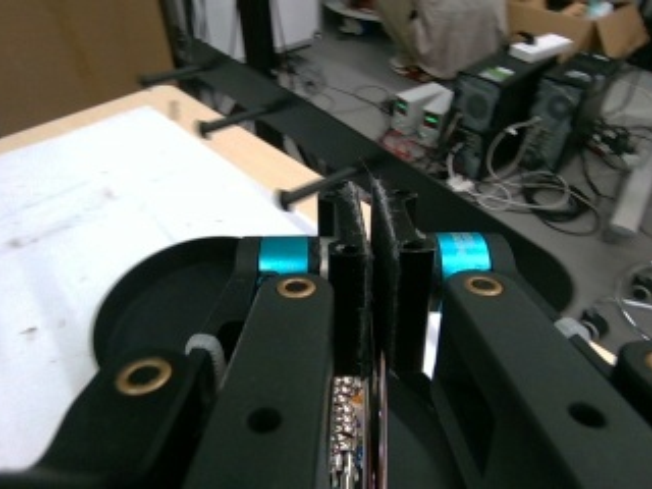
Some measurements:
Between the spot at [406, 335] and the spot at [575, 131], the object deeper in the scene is the spot at [575, 131].
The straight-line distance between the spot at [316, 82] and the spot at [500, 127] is 1.07 m.
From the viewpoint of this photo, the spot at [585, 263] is 1.30 m away.
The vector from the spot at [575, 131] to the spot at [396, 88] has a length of 0.91 m.
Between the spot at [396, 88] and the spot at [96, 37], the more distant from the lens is the spot at [396, 88].
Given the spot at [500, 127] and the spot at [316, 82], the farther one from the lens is the spot at [316, 82].
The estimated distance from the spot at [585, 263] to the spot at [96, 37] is 1.84 m.
